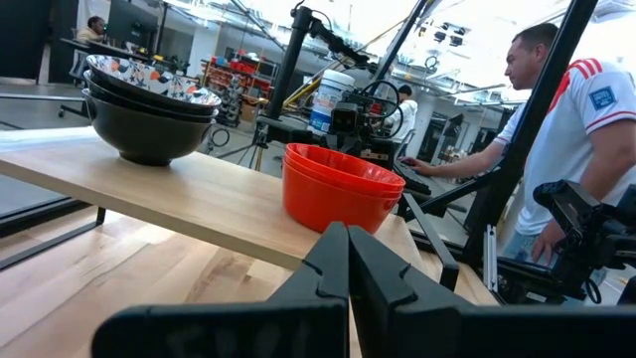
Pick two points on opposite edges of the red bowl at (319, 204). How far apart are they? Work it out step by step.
True size ≈ 10.2 cm
Opposite edges: (283, 189), (381, 222)
Apparent size = sqrt((381 - 283)^2 + (222 - 189)^2) = 103 px
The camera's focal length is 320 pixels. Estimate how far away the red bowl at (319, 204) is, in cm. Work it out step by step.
Depth = focal length * true size / apparent size = 320 * 10.2 / 103 = 31.7 cm
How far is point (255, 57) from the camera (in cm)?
390.3
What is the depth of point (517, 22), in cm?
386.9
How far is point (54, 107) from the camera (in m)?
2.70
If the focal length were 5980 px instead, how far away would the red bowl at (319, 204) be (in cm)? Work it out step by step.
Depth = focal length * true size / apparent size = 5980 * 10.2 / 103 = 592.2 cm
